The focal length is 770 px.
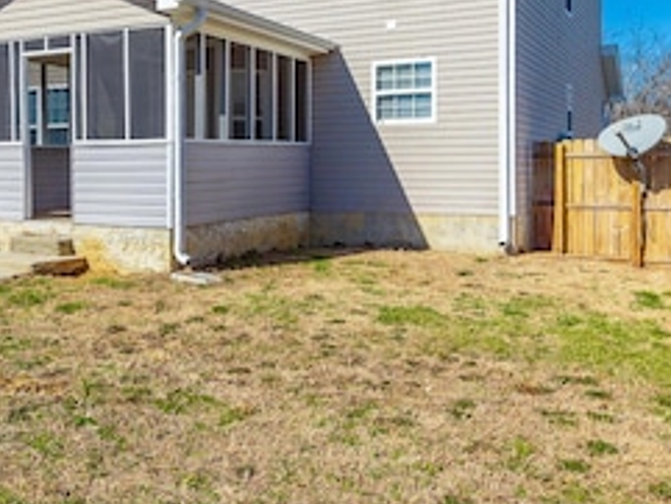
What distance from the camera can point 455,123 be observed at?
11.8m

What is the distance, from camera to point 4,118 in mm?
10041

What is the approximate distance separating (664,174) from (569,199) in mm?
1301

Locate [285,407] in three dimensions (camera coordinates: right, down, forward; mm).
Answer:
(-336, 912, 4774)

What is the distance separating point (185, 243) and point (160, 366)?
158 inches

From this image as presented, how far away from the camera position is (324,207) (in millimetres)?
12660

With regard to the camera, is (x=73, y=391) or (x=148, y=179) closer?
(x=73, y=391)

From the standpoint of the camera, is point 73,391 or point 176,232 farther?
point 176,232

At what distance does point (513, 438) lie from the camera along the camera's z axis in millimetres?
4473

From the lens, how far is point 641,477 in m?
4.07

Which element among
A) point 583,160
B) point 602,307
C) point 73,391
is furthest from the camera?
point 583,160

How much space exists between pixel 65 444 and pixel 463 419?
2245 millimetres

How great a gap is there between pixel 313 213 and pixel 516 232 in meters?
3.11

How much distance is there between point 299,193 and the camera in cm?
1236

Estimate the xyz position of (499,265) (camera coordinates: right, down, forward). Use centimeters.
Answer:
(210, 12, 1090)

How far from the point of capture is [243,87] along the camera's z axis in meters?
10.8

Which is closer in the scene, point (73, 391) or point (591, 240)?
point (73, 391)

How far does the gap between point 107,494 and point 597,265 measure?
29.6 feet

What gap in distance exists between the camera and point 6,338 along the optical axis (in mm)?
6108

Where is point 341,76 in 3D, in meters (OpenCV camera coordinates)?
(0.04, -2.86, 12.28)

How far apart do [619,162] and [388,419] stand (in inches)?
330

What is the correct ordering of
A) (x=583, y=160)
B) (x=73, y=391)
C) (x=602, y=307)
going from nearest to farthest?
(x=73, y=391)
(x=602, y=307)
(x=583, y=160)

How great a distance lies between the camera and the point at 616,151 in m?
11.4
